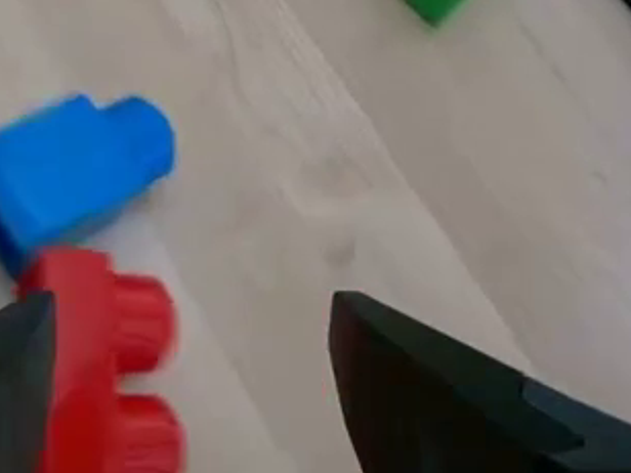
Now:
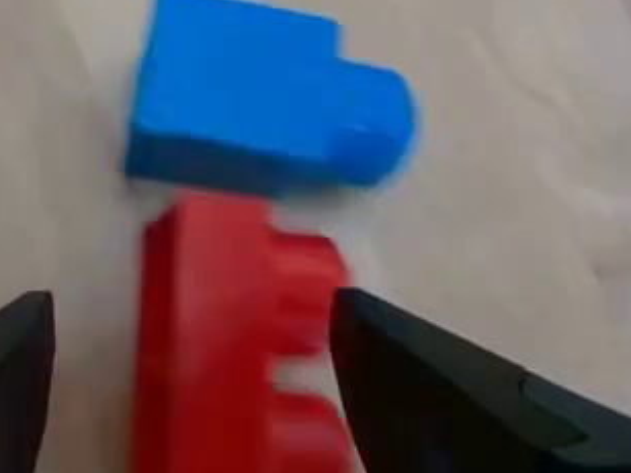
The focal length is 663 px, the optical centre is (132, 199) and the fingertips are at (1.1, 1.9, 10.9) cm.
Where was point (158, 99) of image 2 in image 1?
[17, 205]
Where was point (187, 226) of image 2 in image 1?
[48, 274]
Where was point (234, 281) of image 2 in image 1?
[87, 316]
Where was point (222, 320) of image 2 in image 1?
[78, 345]
